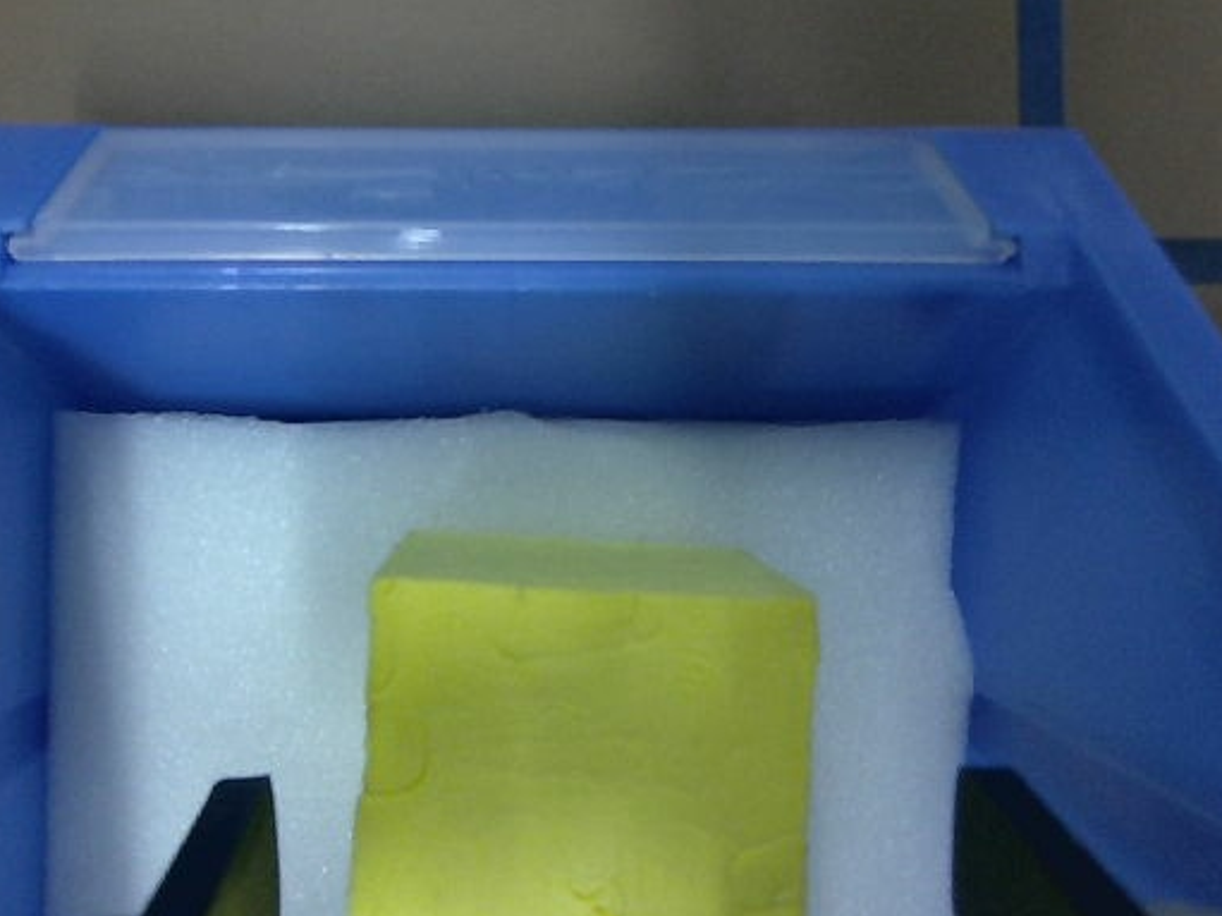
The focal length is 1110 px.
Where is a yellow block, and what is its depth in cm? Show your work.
Pixel: (591, 768)
Edges: (369, 751), (808, 773)
Span in the image = sqrt((808 - 369)^2 + (773 - 751)^2) = 440 px
Real span: about 6.2 cm
Distance from the camera = focal length * real span / span in the image = 1110 * 6.2 / 440 = 15.6 cm
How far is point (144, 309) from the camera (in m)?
0.184
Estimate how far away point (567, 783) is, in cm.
15.6
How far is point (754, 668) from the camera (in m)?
0.157
